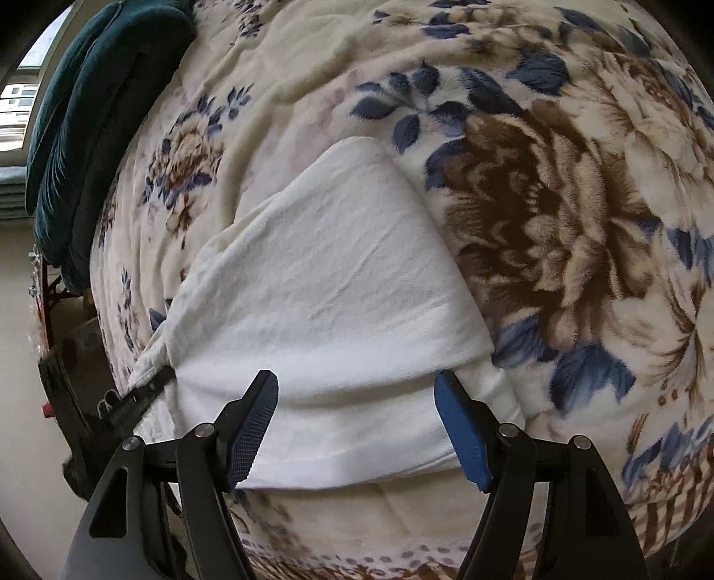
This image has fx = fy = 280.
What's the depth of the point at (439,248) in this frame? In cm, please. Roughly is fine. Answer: 11 cm
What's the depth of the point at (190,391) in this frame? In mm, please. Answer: 201 mm
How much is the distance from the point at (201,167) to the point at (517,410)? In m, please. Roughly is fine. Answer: 0.32 m
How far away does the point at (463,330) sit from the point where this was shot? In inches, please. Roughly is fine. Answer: 4 in
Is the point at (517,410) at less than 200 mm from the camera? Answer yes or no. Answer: Yes
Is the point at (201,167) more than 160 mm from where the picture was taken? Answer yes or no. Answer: Yes
